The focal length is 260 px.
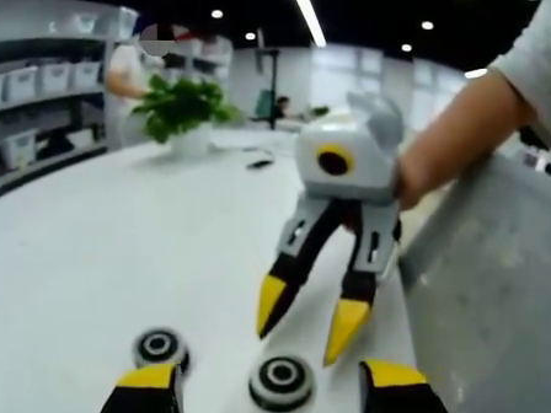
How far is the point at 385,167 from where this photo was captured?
172 mm

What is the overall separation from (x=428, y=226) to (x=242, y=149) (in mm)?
849

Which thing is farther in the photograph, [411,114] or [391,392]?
[411,114]

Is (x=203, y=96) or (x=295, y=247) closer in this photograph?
(x=295, y=247)

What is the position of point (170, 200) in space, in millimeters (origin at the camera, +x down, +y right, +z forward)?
(-15, -201, 475)

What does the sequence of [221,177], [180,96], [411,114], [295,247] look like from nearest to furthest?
[295,247] → [221,177] → [180,96] → [411,114]

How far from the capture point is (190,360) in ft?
0.542

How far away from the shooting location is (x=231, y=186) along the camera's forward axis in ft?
1.863

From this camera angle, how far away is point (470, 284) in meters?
0.214

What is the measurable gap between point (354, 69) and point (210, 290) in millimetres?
5444

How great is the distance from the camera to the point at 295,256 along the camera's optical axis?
0.659 feet

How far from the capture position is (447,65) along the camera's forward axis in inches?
150.69

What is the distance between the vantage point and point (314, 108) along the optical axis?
438.3cm

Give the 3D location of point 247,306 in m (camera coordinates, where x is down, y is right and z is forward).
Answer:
(0.092, -0.026, 0.229)

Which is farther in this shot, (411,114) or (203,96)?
(411,114)

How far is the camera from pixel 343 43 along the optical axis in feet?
14.599

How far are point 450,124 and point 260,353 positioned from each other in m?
0.298

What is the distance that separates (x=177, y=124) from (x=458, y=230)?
31.40 inches

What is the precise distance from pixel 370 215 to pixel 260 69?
219.4cm

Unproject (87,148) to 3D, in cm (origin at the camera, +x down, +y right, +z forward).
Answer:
(-60.5, -170.2, 192.4)

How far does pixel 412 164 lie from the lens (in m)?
0.250

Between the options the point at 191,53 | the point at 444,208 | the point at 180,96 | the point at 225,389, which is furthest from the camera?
the point at 191,53

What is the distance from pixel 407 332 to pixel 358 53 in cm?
555.5
